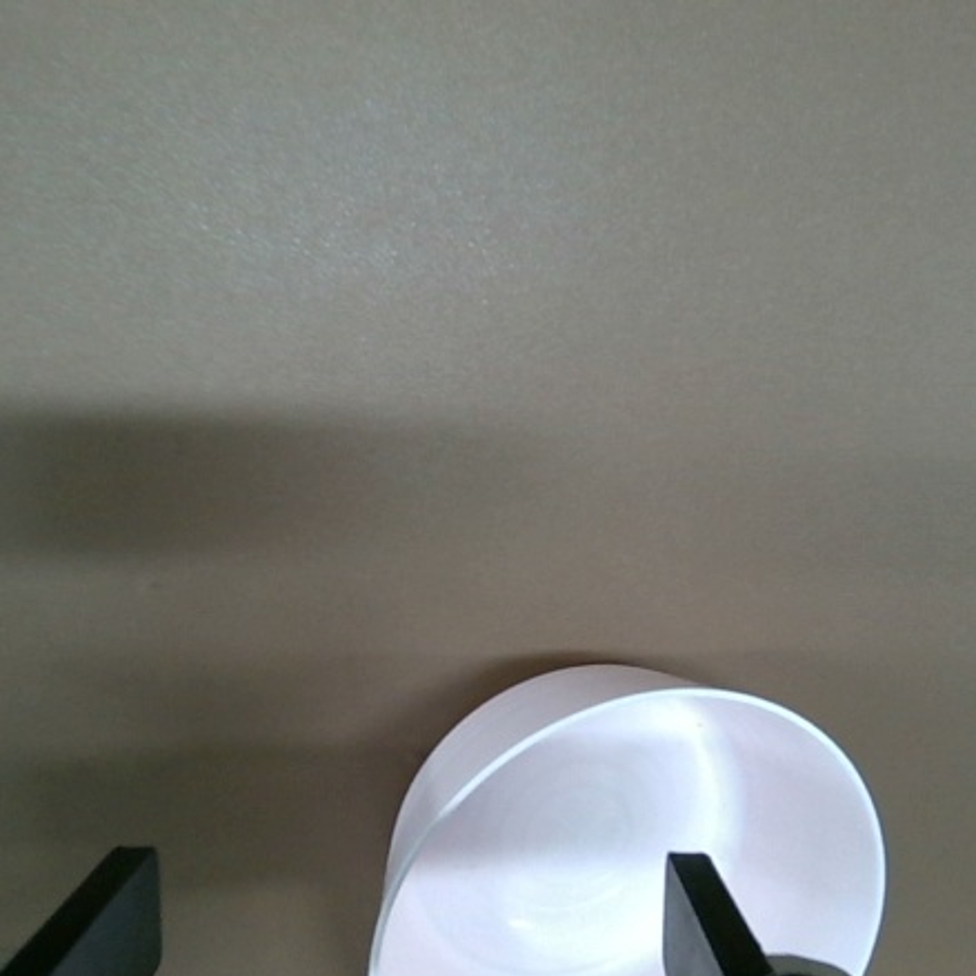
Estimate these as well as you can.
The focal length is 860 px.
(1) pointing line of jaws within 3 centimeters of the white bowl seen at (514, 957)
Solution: no
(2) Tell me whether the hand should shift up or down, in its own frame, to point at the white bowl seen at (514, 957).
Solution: down
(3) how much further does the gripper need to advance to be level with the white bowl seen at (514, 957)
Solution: 0.063 meters
